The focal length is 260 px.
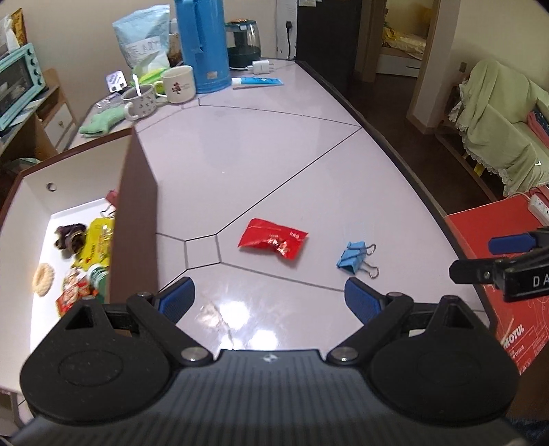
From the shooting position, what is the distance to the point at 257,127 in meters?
0.505

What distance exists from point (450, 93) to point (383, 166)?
1.884 meters

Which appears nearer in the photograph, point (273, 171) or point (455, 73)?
point (273, 171)

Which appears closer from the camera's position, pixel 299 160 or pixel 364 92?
pixel 299 160

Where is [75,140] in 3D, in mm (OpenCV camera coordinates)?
(-534, -215, 528)

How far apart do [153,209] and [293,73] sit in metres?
0.612

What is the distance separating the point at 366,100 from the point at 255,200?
231.1 cm

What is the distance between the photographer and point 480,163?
1.453 meters

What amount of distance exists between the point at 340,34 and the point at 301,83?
1.588ft

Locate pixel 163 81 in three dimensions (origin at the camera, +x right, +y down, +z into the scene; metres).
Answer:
(-0.266, -0.343, 0.530)

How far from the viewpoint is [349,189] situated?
1.304 feet

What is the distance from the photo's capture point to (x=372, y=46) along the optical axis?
7.144ft

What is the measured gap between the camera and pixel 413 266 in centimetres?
31.2

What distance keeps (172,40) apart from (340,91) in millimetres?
791

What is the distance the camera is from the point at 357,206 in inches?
14.81

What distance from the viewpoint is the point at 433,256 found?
1.049 ft

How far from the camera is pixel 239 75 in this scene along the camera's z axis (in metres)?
0.676

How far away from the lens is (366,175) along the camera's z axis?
0.420 metres

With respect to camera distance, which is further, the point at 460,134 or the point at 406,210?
the point at 460,134

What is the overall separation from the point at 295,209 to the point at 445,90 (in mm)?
2016

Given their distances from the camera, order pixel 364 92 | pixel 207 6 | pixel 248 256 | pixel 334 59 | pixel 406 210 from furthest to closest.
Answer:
pixel 364 92 → pixel 334 59 → pixel 207 6 → pixel 406 210 → pixel 248 256

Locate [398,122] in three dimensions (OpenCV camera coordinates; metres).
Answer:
(1.122, -0.846, 1.937)

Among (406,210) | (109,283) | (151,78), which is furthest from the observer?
(151,78)
